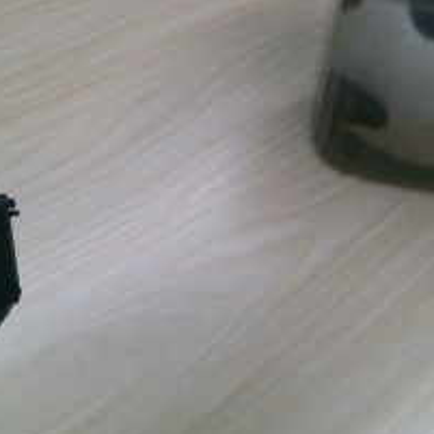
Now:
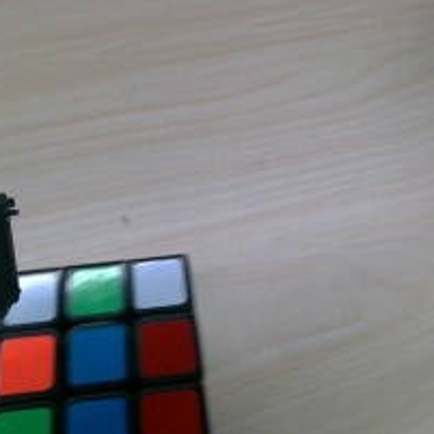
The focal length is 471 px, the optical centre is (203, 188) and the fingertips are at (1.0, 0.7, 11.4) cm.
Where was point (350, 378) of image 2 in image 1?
out of view
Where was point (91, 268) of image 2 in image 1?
out of view
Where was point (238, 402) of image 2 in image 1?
out of view
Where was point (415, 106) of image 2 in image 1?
[162, 150]
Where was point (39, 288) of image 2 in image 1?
out of view
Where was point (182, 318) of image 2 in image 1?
out of view
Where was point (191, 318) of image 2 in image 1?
out of view
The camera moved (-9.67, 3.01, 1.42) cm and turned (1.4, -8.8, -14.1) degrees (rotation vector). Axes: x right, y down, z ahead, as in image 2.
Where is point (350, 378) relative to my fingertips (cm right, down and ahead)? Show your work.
Same point in image 1: out of view, so can't triangulate
Depth by eye ≈ 17.9 cm
Right of the camera = (x - centre x) · depth / focal length = (350 - 203) · 17.9 / 471 = 5.6 cm
Down from the camera = (y - centre y) · depth / focal length = (378 - 188) · 17.9 / 471 = 7.2 cm
Offset = (right, down, depth) - fingertips = (5.6, 7.2, 17.9) - (1.0, 0.7, 11.4) = (4.6, 6.5, 6.5) cm
Is that point where the fingertips would close? no
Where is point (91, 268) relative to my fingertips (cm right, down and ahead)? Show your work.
Same point in image 1: out of view, so can't triangulate
Depth by eye ≈ 13.9 cm
Right of the camera = (x - centre x) · depth / focal length = (91 - 203) · 13.9 / 471 = -3.3 cm
Down from the camera = (y - centre y) · depth / focal length = (268 - 188) · 13.9 / 471 = 2.4 cm
Offset = (right, down, depth) - fingertips = (-3.3, 2.4, 13.9) - (1.0, 0.7, 11.4) = (-4.3, 1.7, 2.5) cm
Is that point where the fingertips would close? no
